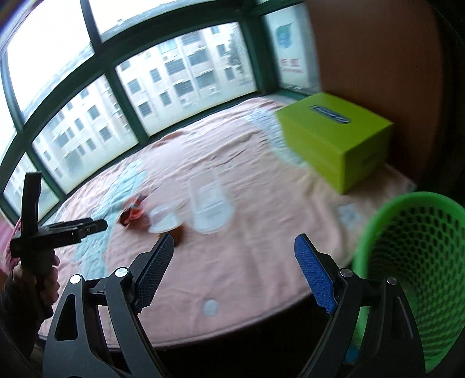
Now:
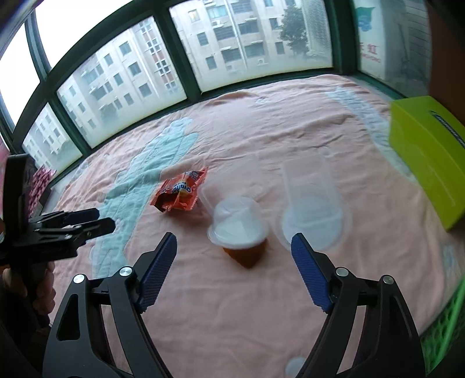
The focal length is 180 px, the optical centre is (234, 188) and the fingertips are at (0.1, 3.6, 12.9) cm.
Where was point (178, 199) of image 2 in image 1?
[131, 214]
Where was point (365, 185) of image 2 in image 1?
[255, 180]
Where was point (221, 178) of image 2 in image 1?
[158, 198]
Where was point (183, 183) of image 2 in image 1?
[134, 203]
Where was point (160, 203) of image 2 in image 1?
[122, 221]
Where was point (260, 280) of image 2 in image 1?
[181, 252]
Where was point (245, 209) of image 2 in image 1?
[170, 213]
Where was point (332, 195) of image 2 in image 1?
[221, 194]
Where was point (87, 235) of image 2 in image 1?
[87, 230]
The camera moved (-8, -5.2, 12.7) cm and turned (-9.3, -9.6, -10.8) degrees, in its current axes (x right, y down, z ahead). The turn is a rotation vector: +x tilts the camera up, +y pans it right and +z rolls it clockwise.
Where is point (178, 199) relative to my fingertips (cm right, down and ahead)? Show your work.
In image 1: (131, 214)
Lens distortion: noticeable, but triangulation still works here
Without the rotation = (131, 214) rotated by (9.3, 9.6, 10.8) degrees = (168, 168)
Parallax in y = 168 − 199 = -31 px
Pixels from centre = 168 − 188 = -20 px
Depth = (focal length × move down − pixels from centre × move ahead) ÷ parallax = (180 × (-5.2) − (-20) × 12.7) ÷ (-31) = (-936 − (-254)) ÷ (-31) = -682 ÷ (-31) = 22.0 cm
Right of the camera ≈ -7.0 cm
Down from the camera ≈ 1.5 cm
Offset = (right, down, depth) − fingertips = (-7.0, 1.5, 22.0) − (0.1, 3.6, 12.9) = (-7.1, -2.1, 9.1) cm
Between the fingers? no
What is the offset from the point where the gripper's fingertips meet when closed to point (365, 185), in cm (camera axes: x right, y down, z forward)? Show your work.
In image 1: (255, 180)
Lens distortion: too large to triangulate
Depth by eye ≈ 20.4 cm
Right of the camera ≈ 18.6 cm
Down from the camera ≈ -0.4 cm
Offset = (right, down, depth) − fingertips = (18.6, -0.4, 20.4) − (0.1, 3.6, 12.9) = (18.5, -4.0, 7.5) cm
Between the fingers? no
